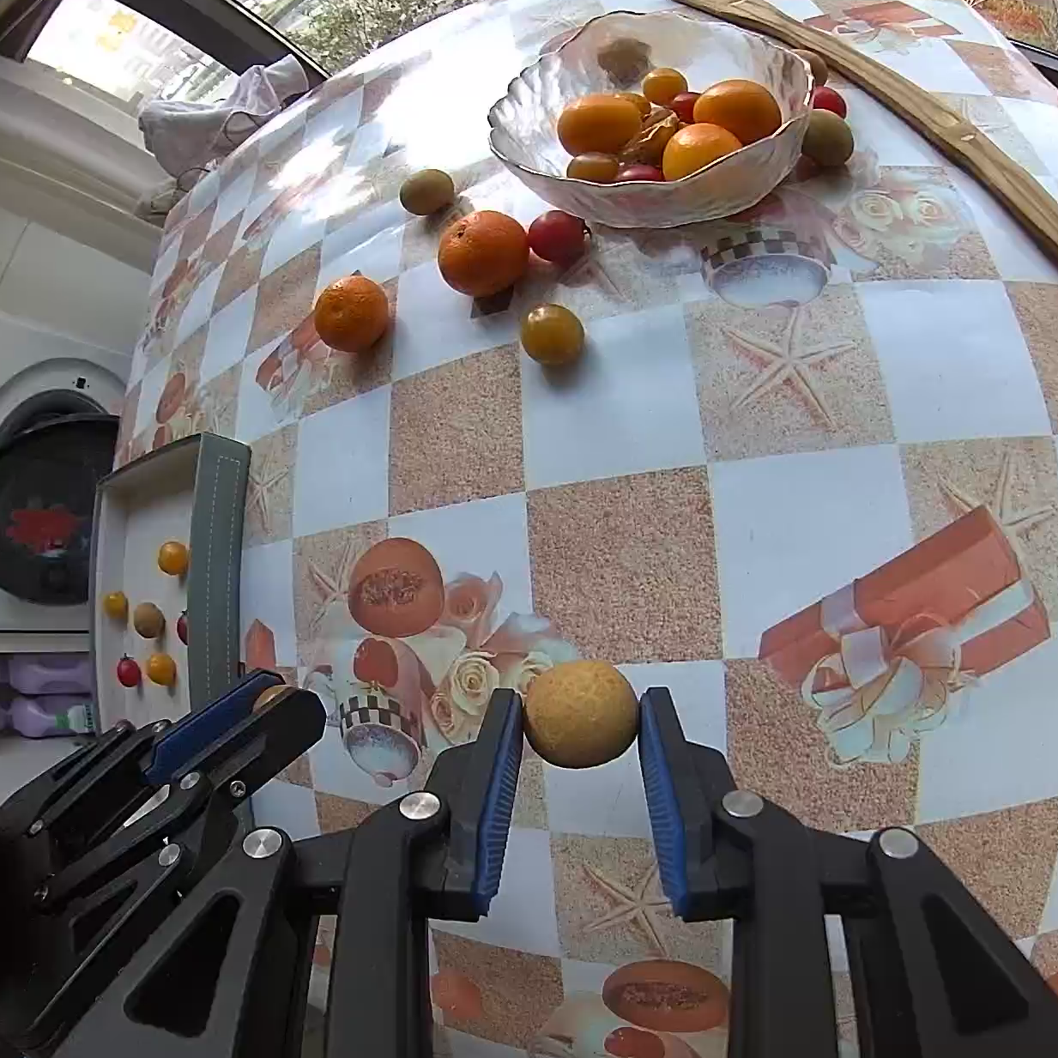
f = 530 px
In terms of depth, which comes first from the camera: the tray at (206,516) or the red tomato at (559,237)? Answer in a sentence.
Measured from the camera, the closer of the tray at (206,516) and the red tomato at (559,237) is the red tomato.
